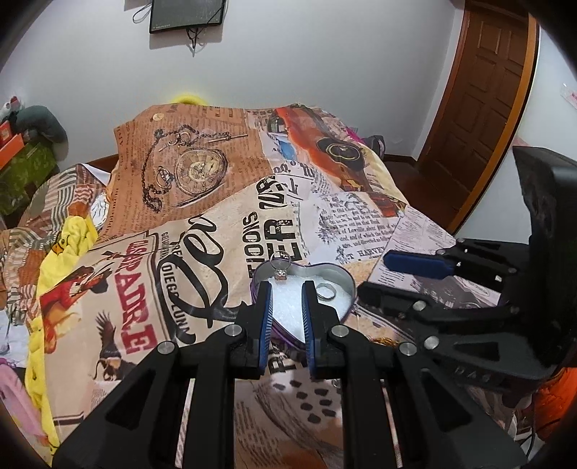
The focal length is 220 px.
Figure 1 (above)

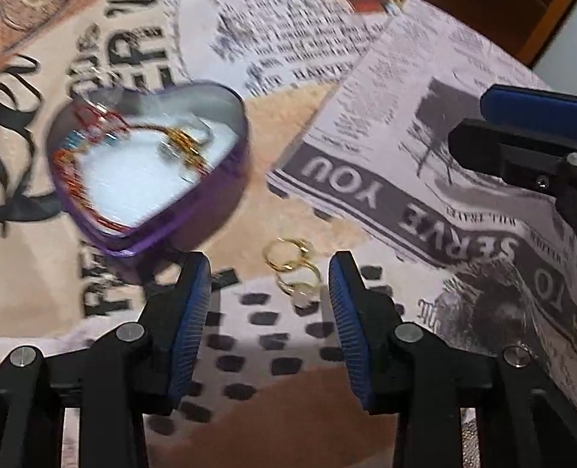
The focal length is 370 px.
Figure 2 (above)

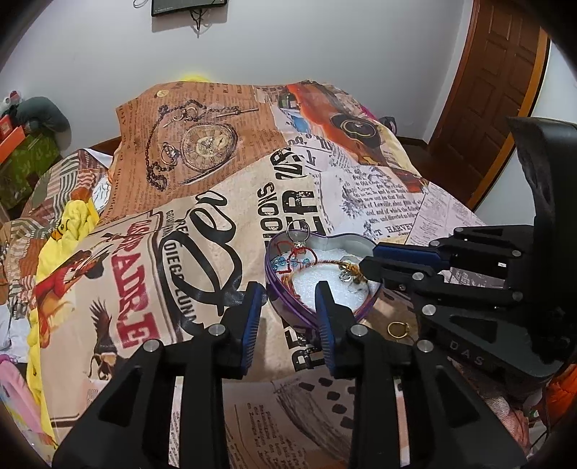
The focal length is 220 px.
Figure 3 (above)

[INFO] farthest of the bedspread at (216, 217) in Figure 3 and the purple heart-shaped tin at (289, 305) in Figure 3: The bedspread
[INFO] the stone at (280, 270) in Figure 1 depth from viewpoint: 22 cm
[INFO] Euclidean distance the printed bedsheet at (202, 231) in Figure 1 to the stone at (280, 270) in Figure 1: 14 cm
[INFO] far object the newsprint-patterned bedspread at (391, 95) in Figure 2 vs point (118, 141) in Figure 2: The newsprint-patterned bedspread at (391, 95) in Figure 2
